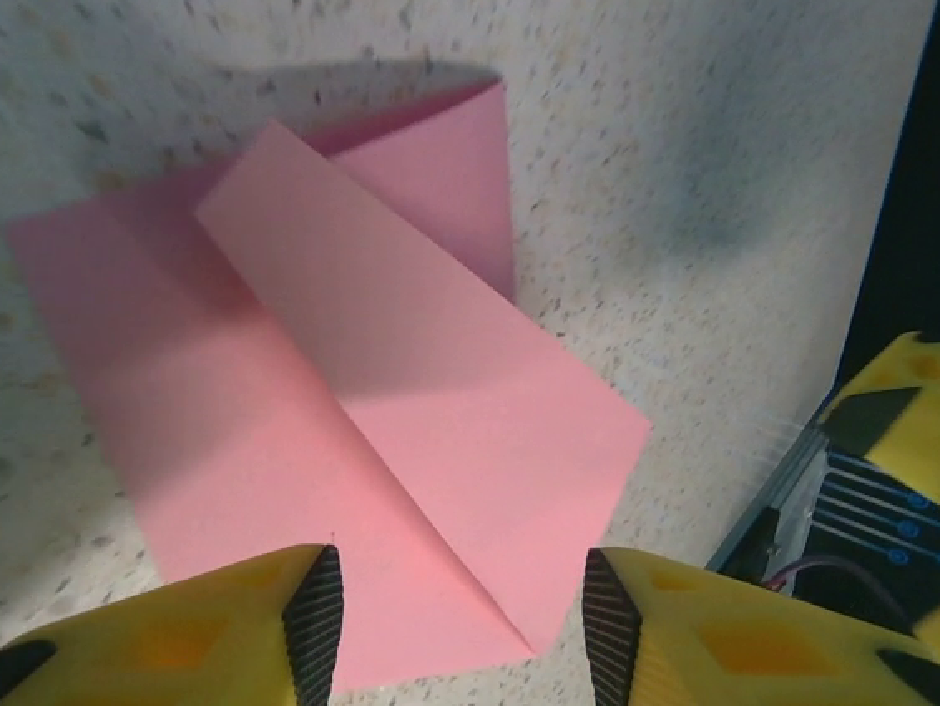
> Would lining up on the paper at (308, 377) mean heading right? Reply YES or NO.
NO.
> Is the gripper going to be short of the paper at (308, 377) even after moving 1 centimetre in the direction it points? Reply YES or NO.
YES.
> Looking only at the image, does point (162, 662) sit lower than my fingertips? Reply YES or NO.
YES.
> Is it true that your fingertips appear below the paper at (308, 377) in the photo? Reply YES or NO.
YES.
